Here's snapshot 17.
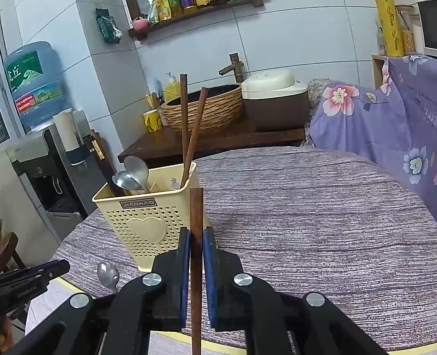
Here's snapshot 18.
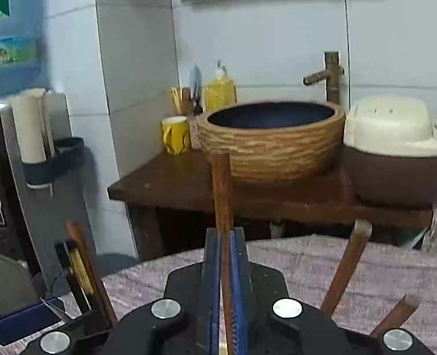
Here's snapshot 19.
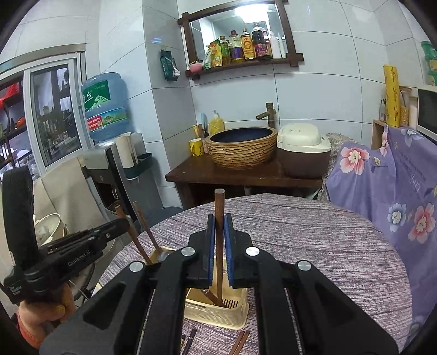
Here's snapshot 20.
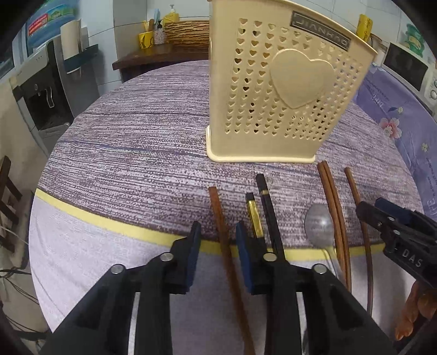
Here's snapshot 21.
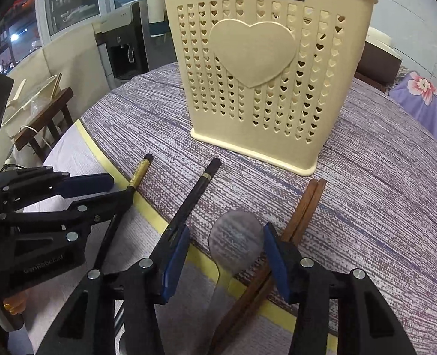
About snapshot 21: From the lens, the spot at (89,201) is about 4.0 in away.
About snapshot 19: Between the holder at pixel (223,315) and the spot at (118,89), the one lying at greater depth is the spot at (118,89).
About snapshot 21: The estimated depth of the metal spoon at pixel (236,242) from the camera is 4.4 in.
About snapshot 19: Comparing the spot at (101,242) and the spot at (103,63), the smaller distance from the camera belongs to the spot at (101,242).
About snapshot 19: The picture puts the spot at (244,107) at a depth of 40.2 in.
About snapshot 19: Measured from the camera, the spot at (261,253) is 3.1 in away.
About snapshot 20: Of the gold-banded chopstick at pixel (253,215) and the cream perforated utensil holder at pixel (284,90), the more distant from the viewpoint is the gold-banded chopstick.
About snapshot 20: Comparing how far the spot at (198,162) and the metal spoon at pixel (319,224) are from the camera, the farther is the spot at (198,162).
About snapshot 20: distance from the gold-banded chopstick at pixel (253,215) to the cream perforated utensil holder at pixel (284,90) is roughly 4.0 in
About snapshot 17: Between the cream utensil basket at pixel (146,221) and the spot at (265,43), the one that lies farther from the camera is the spot at (265,43).
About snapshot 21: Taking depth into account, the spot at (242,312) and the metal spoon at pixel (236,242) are 1.8 in apart.
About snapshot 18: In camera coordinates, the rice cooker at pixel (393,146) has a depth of 23.1 in.
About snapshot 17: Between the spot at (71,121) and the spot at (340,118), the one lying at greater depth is the spot at (71,121).
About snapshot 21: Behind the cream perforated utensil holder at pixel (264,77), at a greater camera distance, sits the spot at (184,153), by 2.8 in.
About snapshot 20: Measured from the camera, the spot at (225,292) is 4.0 in away.
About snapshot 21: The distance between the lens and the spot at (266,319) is 3.4 in.
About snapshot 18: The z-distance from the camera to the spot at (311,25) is 39.3 in.
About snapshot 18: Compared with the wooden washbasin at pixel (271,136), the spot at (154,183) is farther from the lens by 7.1 in.
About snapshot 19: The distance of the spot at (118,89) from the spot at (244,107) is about 31.0 in.
